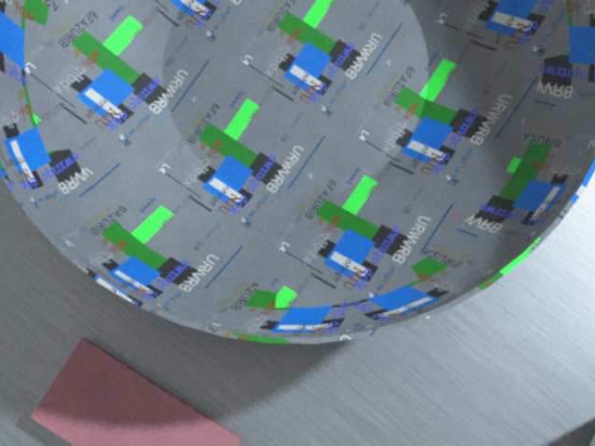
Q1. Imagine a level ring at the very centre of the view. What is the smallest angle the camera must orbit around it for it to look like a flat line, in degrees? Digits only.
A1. 81

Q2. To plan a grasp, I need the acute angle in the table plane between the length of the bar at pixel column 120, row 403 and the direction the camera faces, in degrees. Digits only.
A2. 59

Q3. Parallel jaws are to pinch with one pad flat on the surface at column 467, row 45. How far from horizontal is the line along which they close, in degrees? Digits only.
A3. 55

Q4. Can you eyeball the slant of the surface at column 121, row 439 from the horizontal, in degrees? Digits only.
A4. 0

